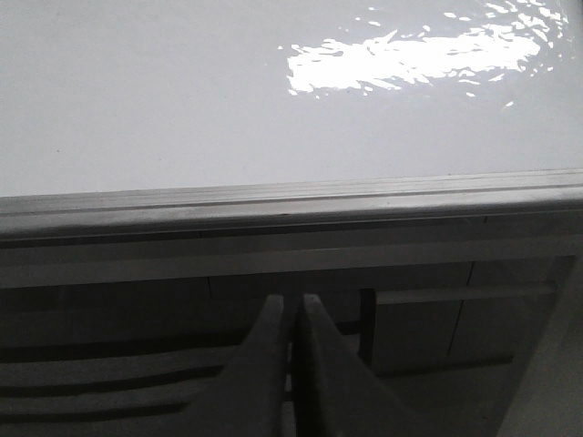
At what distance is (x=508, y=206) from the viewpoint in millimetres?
241

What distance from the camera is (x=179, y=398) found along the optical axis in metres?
0.396

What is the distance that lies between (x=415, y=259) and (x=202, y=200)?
0.471 feet

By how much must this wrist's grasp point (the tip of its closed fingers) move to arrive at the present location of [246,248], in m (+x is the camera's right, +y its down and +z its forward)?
(-0.027, -0.005, 0.148)

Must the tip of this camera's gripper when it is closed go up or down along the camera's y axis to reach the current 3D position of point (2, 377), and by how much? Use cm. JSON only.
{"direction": "down", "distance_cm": 10.9}

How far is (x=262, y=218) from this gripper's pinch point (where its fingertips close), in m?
0.126

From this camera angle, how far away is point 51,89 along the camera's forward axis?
255mm

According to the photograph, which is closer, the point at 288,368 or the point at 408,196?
the point at 288,368

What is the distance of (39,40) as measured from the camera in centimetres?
26.0

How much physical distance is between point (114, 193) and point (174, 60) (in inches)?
3.29

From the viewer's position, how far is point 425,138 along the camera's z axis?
25.4cm

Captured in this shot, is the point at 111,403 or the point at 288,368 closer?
the point at 288,368

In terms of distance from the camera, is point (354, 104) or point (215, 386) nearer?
point (215, 386)

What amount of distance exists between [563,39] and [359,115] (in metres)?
0.130

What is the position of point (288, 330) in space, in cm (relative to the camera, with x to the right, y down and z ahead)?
(-0.1, 2.7, 9.4)

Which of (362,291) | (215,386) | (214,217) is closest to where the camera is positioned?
(215,386)

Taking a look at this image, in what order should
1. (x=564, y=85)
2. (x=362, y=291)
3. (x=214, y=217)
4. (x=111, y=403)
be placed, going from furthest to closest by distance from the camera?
(x=111, y=403) → (x=362, y=291) → (x=564, y=85) → (x=214, y=217)

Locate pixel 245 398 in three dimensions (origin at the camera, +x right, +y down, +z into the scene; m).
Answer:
(-0.007, 0.030, 0.069)

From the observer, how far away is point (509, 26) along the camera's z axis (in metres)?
0.268

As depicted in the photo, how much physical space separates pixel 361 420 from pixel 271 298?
0.049 m

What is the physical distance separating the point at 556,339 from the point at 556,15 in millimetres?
268

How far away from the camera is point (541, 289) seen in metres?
0.351

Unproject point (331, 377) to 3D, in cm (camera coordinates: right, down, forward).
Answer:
(0.7, 3.0, 7.6)

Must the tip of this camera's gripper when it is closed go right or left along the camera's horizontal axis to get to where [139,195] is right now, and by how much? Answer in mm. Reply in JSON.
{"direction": "left", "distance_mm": 81}

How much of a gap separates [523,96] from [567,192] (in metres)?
0.059

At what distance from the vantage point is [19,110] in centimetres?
25.2

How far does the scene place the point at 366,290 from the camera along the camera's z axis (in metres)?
0.345
